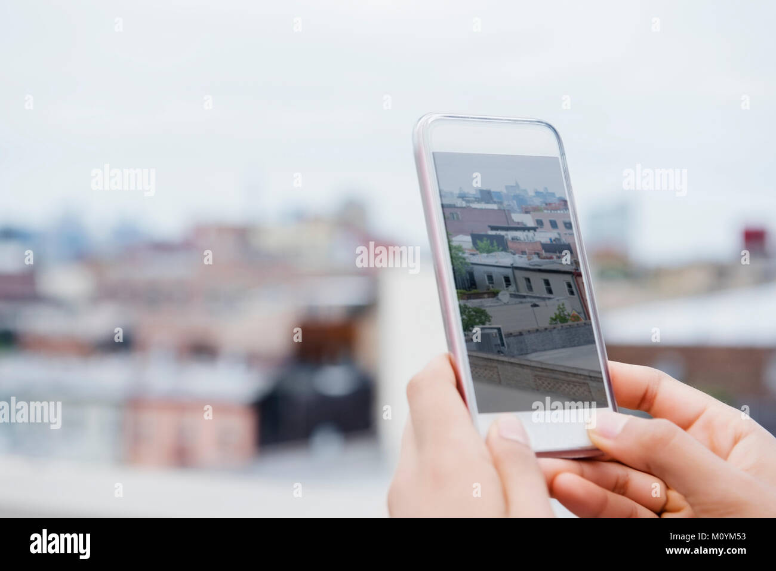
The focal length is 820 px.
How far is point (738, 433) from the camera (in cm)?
33.7
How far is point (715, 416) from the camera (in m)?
0.345
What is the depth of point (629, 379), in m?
0.355
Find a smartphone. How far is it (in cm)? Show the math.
Position in the image: (512, 276)
Opposite edges: (470, 116), (561, 455)
Span in pixels = √((561 - 470)² + (455 - 116)²) = 351 px
Physical span ≈ 13.6 cm
Depth = focal length × physical span / span in pixels = 820 × 13.6 / 351 = 31.8 cm
